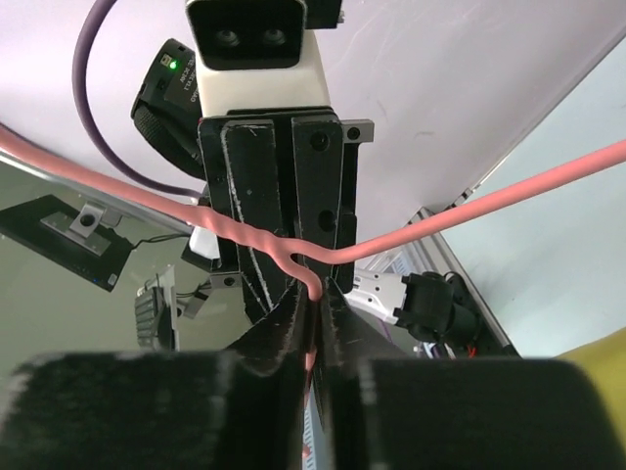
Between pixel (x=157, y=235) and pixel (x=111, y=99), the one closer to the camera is pixel (x=111, y=99).
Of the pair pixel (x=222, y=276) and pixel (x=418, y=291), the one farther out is pixel (x=418, y=291).
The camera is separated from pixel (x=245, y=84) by 16.0 centimeters.
